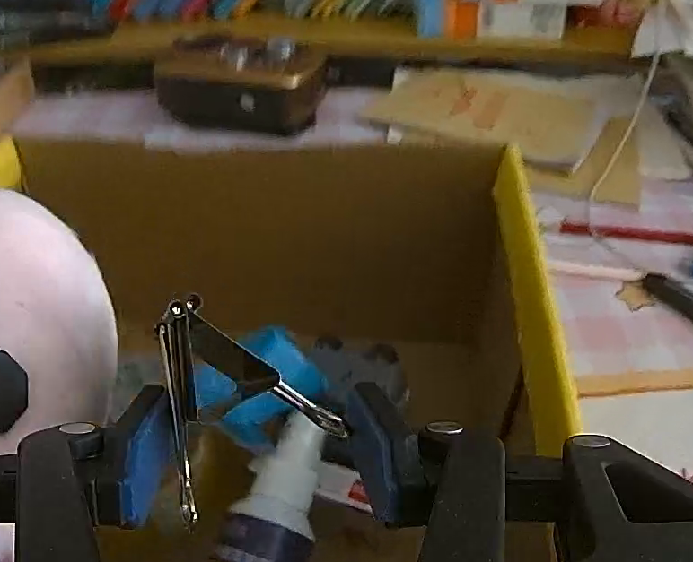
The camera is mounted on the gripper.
How much more distant than the cardboard box at pixel <519, 263> is the surface at <37, 106>, in centimeters?

The surface at <37, 106> is farther from the camera than the cardboard box at pixel <519, 263> by 34.4 centimeters.

Camera distance of the binder clip at pixel <232, 371>, in centimeters?

The camera's distance to the binder clip at pixel <232, 371> comes out to 13.0 centimeters.

So how far away from us is the surface at <521, 21> in this picture, in centimeters?

From the lens, the surface at <521, 21> is about 58.2 centimeters away.

Give me the depth of the surface at <585, 341>. In centimeters, please.

The picture puts the surface at <585, 341> at a depth of 34.7 centimeters.

Find out if the surface at <654, 307> is farther than 90 centimeters from the camera
(yes/no)

no

Which object has the greater depth, the surface at <504, 332> or the surface at <390, 114>?

Of the surface at <504, 332> and the surface at <390, 114>, the more distant from the viewpoint is the surface at <390, 114>.

